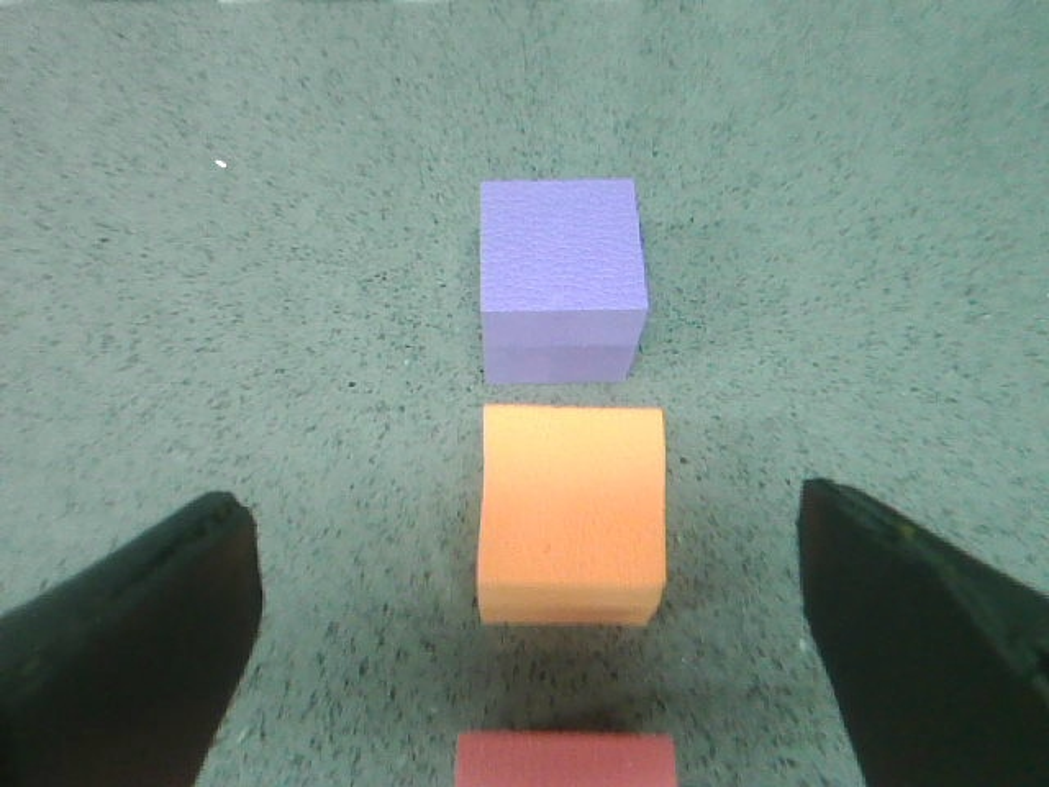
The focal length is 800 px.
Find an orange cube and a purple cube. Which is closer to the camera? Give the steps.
Orange cube: at (574, 509), depth ≈ 24.8 cm
Purple cube: at (563, 258), depth ≈ 29.4 cm
Compare the depths: 24.8 < 29.4
Closer: orange cube
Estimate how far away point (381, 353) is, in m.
0.34
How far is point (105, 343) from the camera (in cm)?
34.4
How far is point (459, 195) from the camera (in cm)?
38.4
